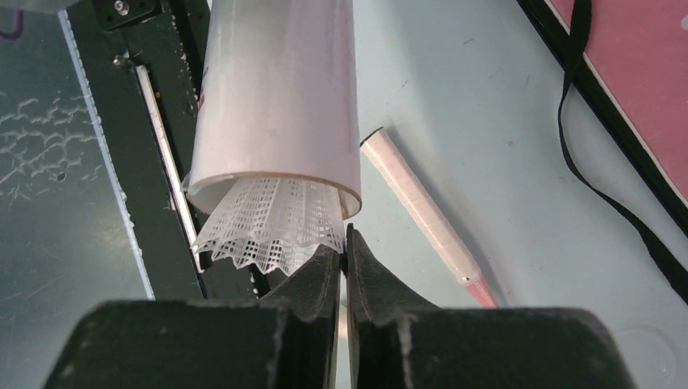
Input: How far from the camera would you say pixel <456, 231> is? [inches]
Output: 13.5 inches
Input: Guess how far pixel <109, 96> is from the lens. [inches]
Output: 14.9 inches
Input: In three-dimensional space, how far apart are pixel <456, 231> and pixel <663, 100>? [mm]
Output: 202 millimetres
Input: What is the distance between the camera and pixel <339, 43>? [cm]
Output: 12.8 centimetres
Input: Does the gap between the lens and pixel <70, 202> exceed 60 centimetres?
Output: No
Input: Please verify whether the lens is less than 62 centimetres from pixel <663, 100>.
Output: Yes
